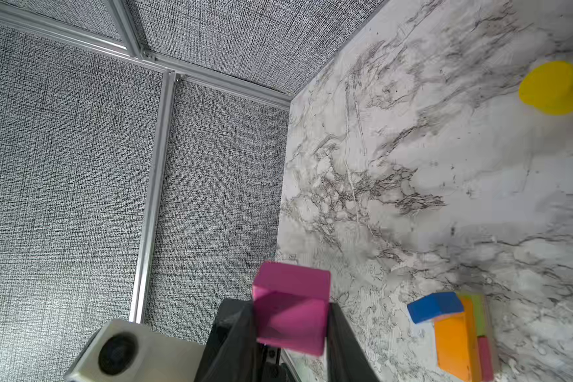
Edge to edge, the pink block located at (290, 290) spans 2.8 centimeters.
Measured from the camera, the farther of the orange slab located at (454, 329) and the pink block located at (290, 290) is the orange slab.
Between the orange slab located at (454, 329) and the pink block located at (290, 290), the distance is 18.9 centimeters.
